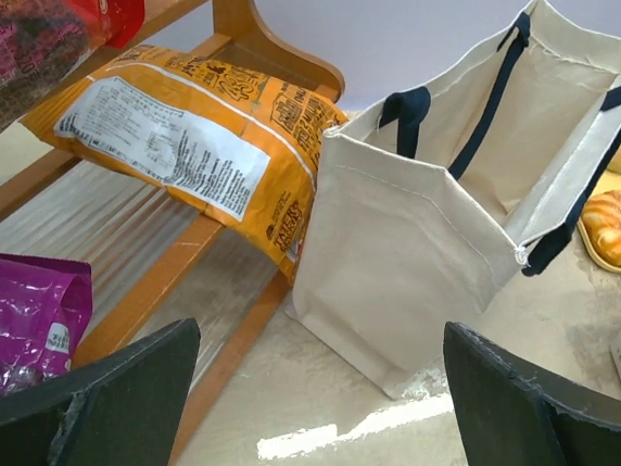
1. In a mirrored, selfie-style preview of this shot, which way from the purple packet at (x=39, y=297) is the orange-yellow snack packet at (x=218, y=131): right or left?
left
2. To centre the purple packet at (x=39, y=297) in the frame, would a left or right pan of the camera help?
left
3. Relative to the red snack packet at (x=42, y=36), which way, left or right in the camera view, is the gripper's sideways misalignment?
right
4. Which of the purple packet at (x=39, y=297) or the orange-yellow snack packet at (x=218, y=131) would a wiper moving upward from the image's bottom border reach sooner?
the purple packet
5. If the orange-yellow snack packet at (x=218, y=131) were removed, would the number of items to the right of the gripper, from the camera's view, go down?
no
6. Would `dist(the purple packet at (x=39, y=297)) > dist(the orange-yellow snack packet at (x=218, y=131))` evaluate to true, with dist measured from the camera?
no
